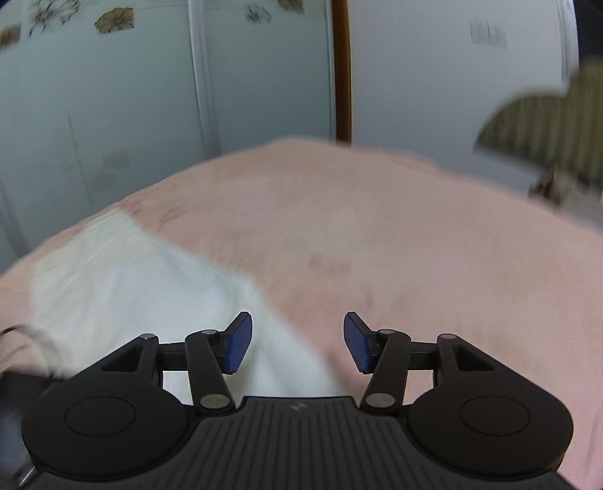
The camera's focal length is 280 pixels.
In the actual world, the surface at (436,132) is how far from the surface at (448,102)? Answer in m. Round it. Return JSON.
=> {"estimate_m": 0.18}
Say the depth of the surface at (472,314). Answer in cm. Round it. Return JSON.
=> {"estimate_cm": 25}
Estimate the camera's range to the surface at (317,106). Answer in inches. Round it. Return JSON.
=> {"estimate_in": 55}
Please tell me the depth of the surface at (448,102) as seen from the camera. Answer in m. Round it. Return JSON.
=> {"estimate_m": 1.12}
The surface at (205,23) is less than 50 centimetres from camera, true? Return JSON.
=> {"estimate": false}
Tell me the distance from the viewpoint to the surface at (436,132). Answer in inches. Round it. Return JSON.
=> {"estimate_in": 49}
